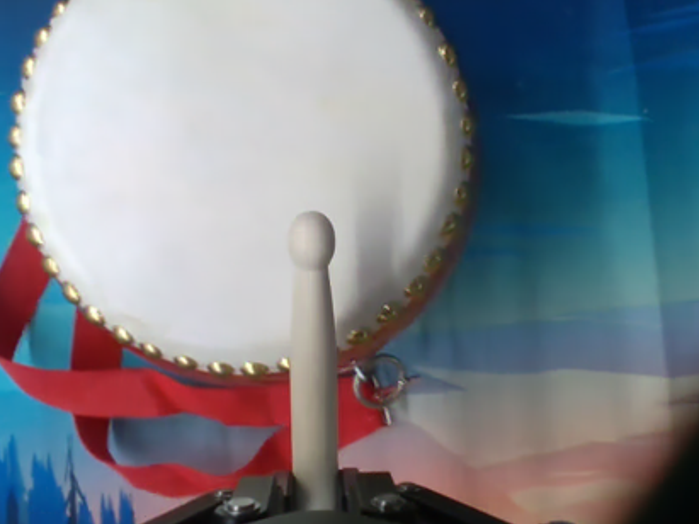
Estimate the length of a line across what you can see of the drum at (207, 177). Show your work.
Real size ~ 16.3 cm
Edge pixels: (16, 177), (470, 177)
Size in the image = 470 - 16 = 454 px
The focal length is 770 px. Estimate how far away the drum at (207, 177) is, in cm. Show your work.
Distance = focal length * real size / size in the image = 770 * 16.3 / 454 = 27.6 cm
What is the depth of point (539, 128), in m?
0.380
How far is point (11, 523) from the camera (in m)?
0.387
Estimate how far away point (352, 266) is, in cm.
26.8
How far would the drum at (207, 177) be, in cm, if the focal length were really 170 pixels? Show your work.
Distance = focal length * real size / size in the image = 170 * 16.3 / 454 = 6.1 cm
